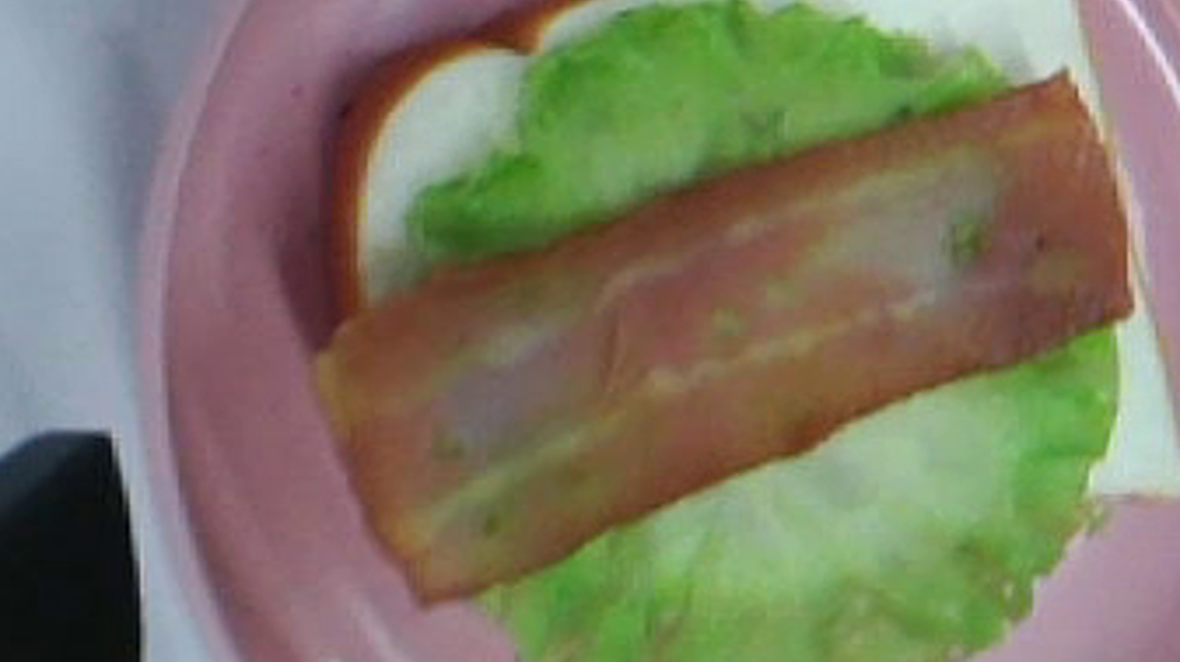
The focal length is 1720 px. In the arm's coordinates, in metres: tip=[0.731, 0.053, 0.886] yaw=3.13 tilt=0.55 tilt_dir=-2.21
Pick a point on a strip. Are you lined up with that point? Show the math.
Strip: pixel (551, 394)
Spot straight below the gripper: (370, 377)
Error right in the picture ≈ 0.024 m
Error up in the picture ≈ -0.002 m
Picture right, in the arm's axes = (cos(yaw), sin(yaw)) = (cos(3.13), sin(3.13)) = (-1.000, 0.012)
Picture up, in the arm's axes = (-sin(yaw), cos(yaw)) = (-0.012, -1.000)
Move = error right × picture right + error up × picture up = 0.024 × (-1.000, 0.012) + (-0.002) × (-0.012, -1.000) = (-0.024, 0.002) m
New position = tip + move = (0.731, 0.053) + (-0.024, 0.002) = (0.707, 0.055) m
Length of the move = √((-0.024)² + 0.002²) = 0.024 m
Lined up (within 0.02 m)? 0.024 ≥ 0.02, so no
